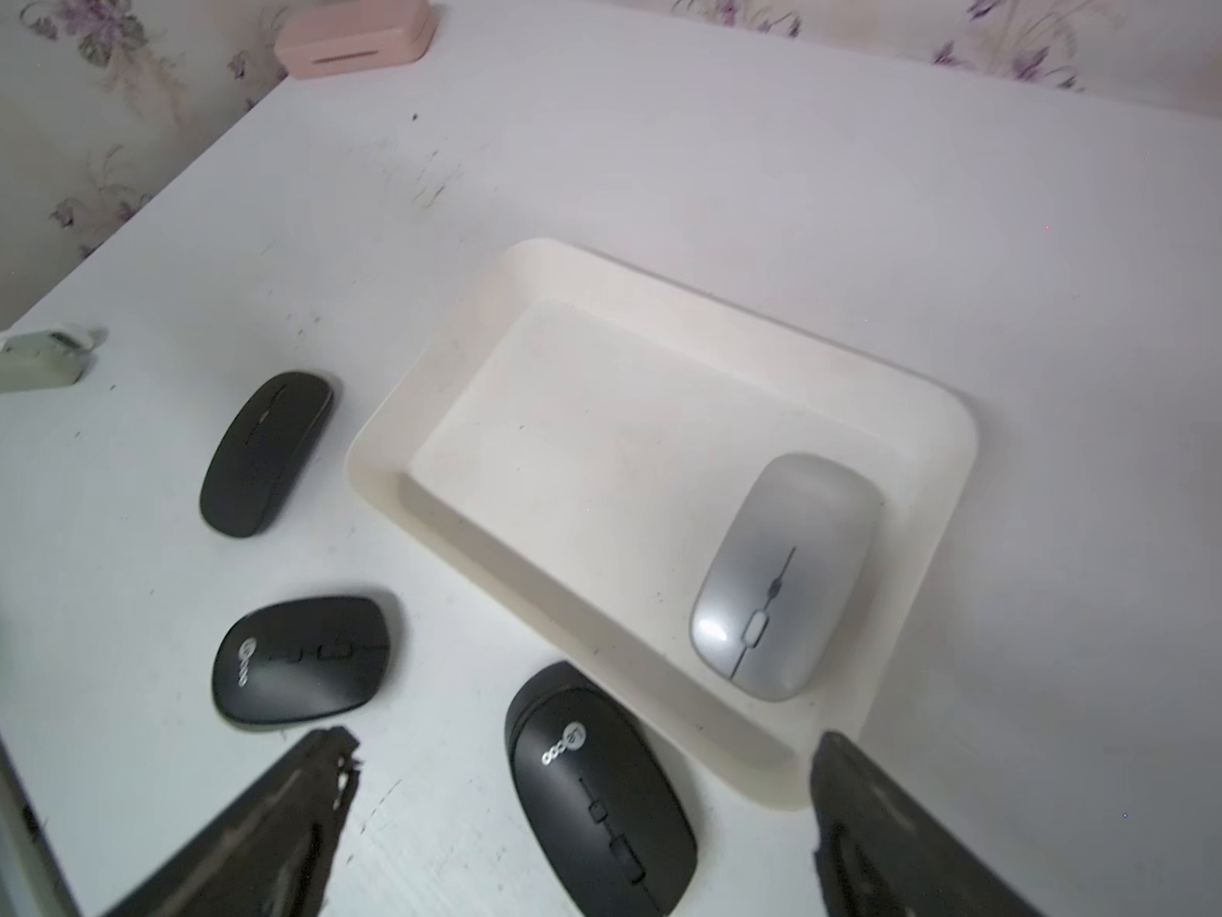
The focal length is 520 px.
gripper opening for the slim dark mouse located at <271, 437>: 5.6cm
distance between the silver mouse located at <793, 553> and the black mouse located at <607, 818>: 13.4cm
the silver mouse located at <793, 553> overall length: 11.6cm
distance from camera to the black mouse located at <607, 818>: 21.1cm
the slim dark mouse located at <271, 437> depth estimate: 33.6cm
